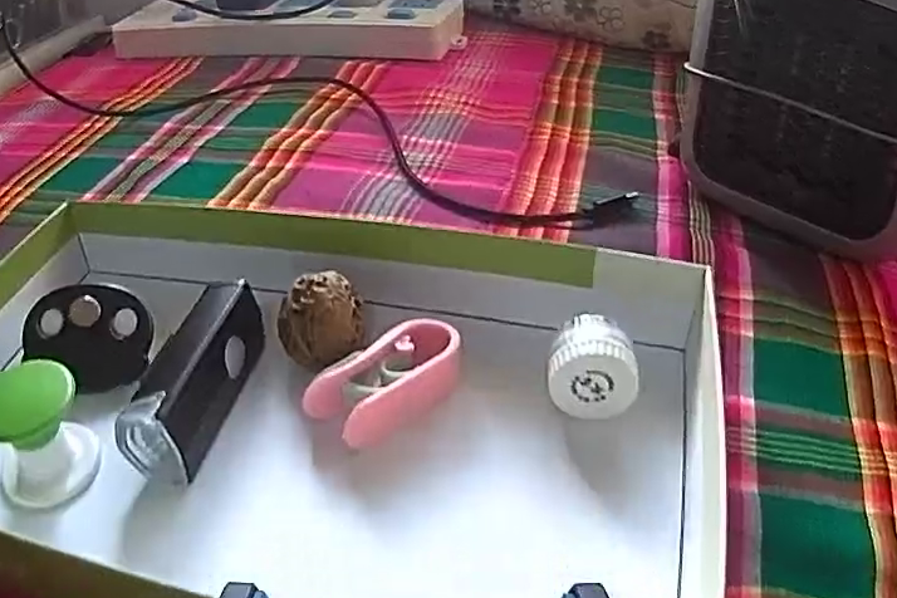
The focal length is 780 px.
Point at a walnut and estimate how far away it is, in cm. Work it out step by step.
Position in the image: (322, 318)
Opposite edges: (297, 278), (340, 360)
Apparent span = √((340 - 297)² + (360 - 278)²) = 93 px
Actual span ≈ 2.9 cm
Distance from the camera = focal length · actual span / apparent span = 780 · 2.9 / 93 = 24.3 cm
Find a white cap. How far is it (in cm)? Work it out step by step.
Position in the image: (592, 362)
Opposite edges: (592, 314), (592, 420)
Apparent span = 420 - 314 = 106 px
Actual span ≈ 3.1 cm
Distance from the camera = focal length · actual span / apparent span = 780 · 3.1 / 106 = 22.8 cm
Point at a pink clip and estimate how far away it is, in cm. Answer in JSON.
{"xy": [382, 366], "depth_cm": 23.3}
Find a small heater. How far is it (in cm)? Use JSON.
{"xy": [828, 96], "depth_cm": 25.3}
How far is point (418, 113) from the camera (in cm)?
39.6
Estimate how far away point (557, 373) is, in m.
0.22
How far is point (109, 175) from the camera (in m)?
0.37
